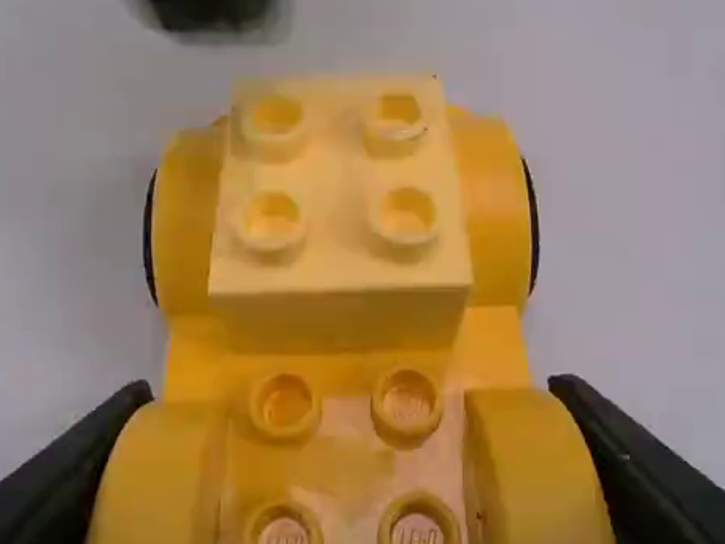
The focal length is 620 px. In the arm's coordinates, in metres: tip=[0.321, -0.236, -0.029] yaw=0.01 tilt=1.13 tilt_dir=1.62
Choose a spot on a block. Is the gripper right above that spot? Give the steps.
Block: pixel (337, 166)
Spot straight below the gripper: (353, 412)
Offset right in the image ~ 0.001 m
Offset up in the image ~ 0.023 m
Image right, in the arm's axes = (cos(yaw), sin(yaw)) = (cos(0.01), sin(0.01)) = (1.000, 0.010)
Image up, in the arm's axes = (-sin(yaw), cos(yaw)) = (-0.010, 1.000)
Move = offset right * image right + offset up * image up = 0.001 * (1.000, 0.010) + 0.023 * (-0.010, 1.000) = (0.001, 0.023) m
Goal = tip + move = (0.321, -0.236) + (0.001, 0.023) = (0.322, -0.213) m
Distance to move = sqrt(0.001**2 + 0.023**2) = 0.023 m
Lined up (within 0.02 m)? 0.023 >= 0.02, so no
